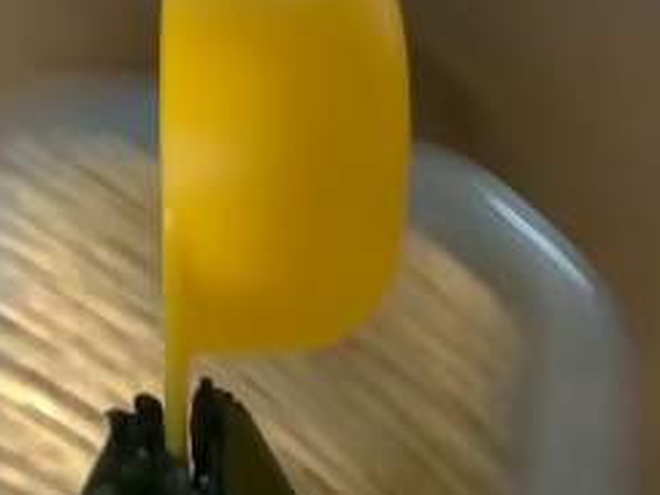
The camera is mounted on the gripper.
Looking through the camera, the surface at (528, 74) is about 33.3 cm away.
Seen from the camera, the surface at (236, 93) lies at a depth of 10.2 cm.
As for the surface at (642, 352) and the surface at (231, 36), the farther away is the surface at (642, 352).
